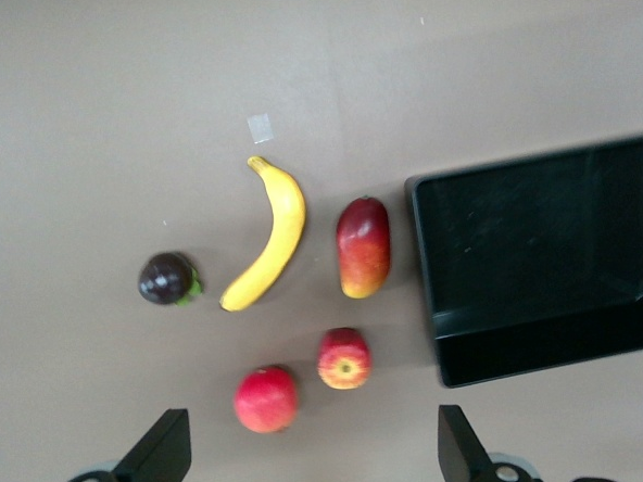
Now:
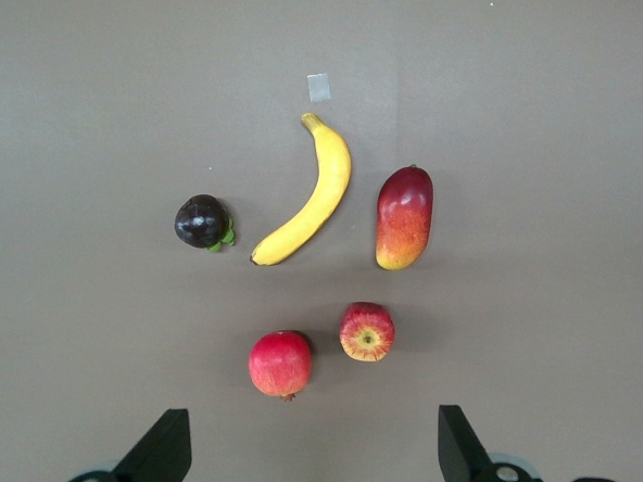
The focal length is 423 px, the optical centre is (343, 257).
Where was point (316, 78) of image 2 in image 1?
[256, 120]
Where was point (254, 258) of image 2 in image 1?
[224, 306]
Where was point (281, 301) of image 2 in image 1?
[257, 339]
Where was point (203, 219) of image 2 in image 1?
[166, 279]
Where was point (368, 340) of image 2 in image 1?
[346, 369]
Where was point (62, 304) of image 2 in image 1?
[39, 375]
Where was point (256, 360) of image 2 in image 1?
[242, 403]
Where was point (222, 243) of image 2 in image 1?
[189, 296]
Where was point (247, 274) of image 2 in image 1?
[219, 320]
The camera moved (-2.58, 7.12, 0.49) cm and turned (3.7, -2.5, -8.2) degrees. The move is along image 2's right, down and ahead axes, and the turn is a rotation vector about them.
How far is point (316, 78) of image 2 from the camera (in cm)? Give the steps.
Same point in image 1: (256, 120)
Lens distortion: small
Without the rotation = (256, 120) rotated by (-3.7, 2.5, 8.2) degrees = (294, 141)
Parallax in y = 141 − 78 = 63 px
Pixels from centre = 141 − 257 = -116 px
Depth = (focal length × move down − pixels from centre × move ahead) ÷ parallax = (423 × 7.12 − (-116) × 0.49) ÷ 63 = (3011.76 − (-56.84)) ÷ 63 = 3068.6 ÷ 63 = 48.7 cm
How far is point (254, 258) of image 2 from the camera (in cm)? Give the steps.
Same point in image 1: (224, 306)
Lens distortion: small
Without the rotation = (224, 306) rotated by (-3.7, 2.5, 8.2) degrees = (235, 317)
Parallax in y = 317 − 258 = 59 px
Pixels from centre = 317 − 257 = 60 px
Depth = (focal length × move down − pixels from centre × move ahead) ÷ parallax = (423 × 7.12 − 60 × 0.49) ÷ 59 = (3011.76 − 29.4) ÷ 59 = 2982.36 ÷ 59 = 50.5 cm
